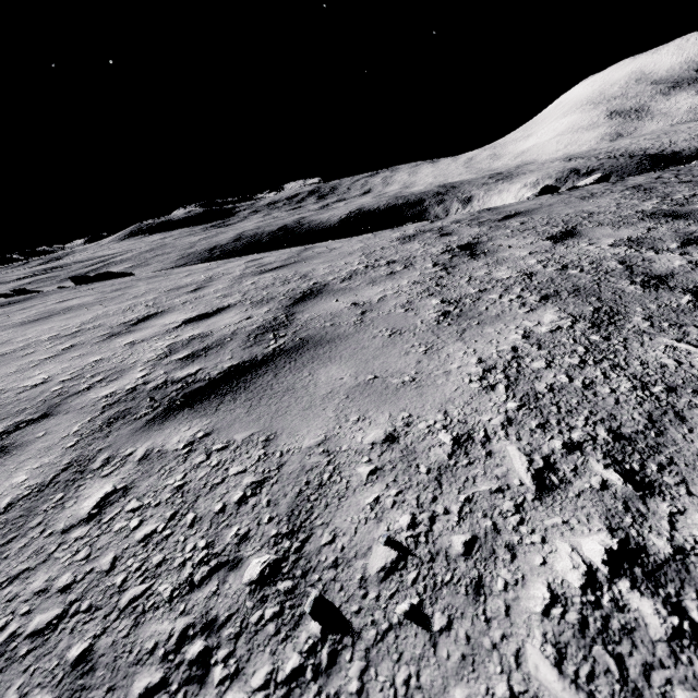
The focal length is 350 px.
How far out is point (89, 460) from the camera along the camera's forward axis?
5.45 feet

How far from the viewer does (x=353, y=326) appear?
2607mm

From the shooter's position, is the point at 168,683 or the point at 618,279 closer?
the point at 168,683

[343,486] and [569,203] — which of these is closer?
[343,486]

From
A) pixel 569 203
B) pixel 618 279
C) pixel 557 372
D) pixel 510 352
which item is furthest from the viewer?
pixel 569 203

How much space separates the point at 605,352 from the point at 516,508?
1057 millimetres

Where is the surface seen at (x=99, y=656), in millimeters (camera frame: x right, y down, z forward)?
(-617, 761, 865)

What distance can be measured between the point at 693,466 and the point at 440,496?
2.40ft

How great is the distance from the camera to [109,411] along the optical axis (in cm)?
210

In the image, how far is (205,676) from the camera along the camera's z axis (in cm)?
78

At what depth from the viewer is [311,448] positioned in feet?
4.67

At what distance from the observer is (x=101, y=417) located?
2.06m

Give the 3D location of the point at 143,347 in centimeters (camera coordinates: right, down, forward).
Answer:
(-189, -2, 321)

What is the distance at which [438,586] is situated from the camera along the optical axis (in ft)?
2.81

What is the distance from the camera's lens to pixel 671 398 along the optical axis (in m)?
1.28

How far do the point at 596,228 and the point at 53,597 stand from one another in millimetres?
5162

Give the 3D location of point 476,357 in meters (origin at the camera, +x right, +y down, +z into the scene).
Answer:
(0.67, 0.04, 1.84)

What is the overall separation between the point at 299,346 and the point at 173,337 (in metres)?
1.51

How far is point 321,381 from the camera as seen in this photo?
6.33 feet

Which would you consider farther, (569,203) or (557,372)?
(569,203)

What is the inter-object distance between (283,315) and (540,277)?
7.25 feet

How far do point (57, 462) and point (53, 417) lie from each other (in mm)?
665

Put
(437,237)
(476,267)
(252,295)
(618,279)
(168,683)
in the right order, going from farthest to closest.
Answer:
(437,237) > (252,295) > (476,267) > (618,279) > (168,683)
